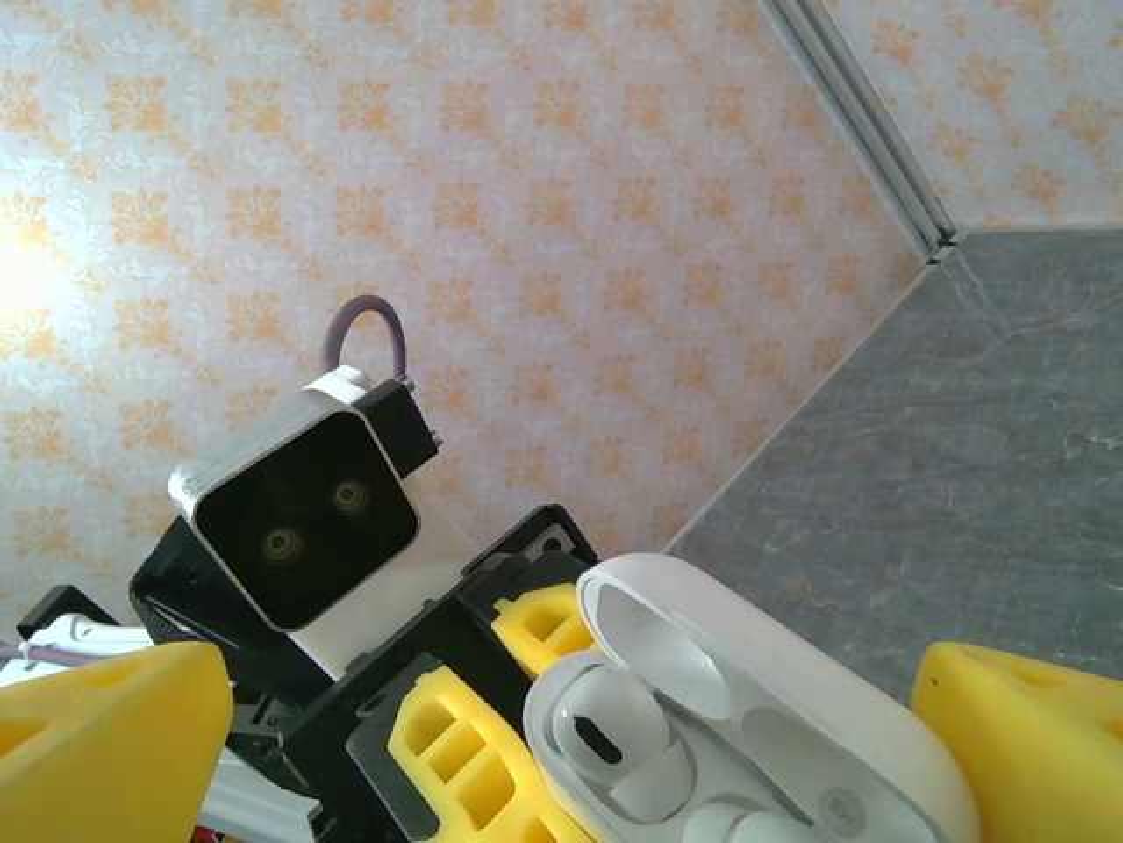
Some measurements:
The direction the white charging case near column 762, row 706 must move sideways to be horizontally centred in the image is left.
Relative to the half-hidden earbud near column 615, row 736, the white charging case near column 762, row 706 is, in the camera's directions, 18 millimeters to the right, 8 millimeters up and 9 millimeters back.
